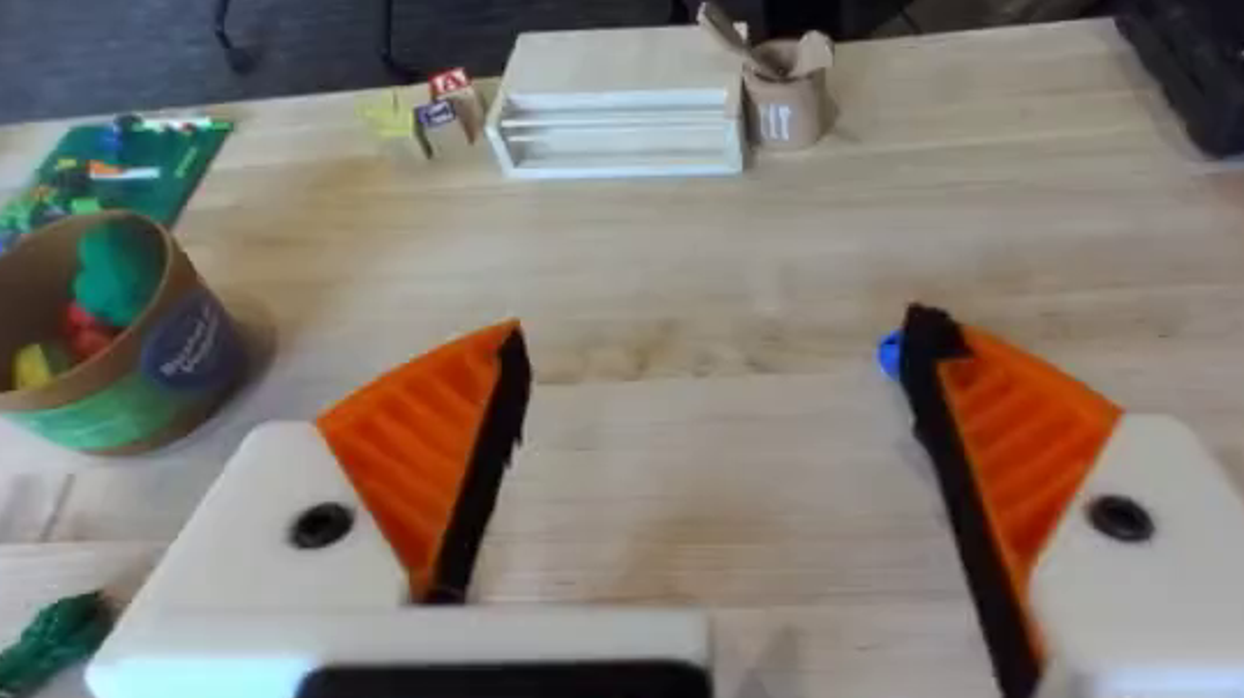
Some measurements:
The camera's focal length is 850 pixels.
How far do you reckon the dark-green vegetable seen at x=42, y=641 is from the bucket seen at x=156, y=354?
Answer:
160 mm
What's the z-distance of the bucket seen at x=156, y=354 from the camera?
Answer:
501 mm
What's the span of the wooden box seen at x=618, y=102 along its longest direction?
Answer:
195 mm
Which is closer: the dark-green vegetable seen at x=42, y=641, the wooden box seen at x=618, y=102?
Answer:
the dark-green vegetable
